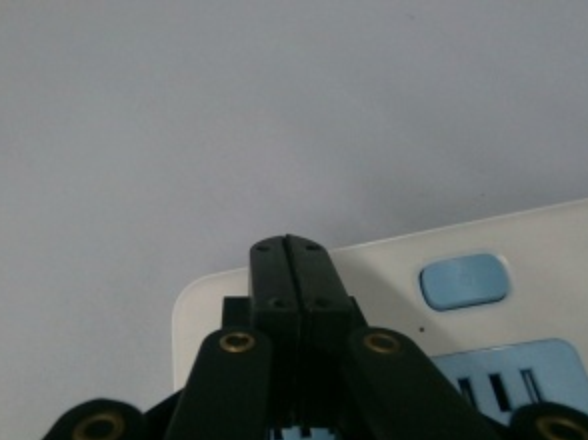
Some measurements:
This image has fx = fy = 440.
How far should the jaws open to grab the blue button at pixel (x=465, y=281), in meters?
It's about 0.012m across.
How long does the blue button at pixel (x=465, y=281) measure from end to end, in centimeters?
Probably 1.9cm.
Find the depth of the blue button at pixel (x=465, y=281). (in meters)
Roughly 0.102m from the viewpoint.
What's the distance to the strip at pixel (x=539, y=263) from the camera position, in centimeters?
9.9cm from the camera.
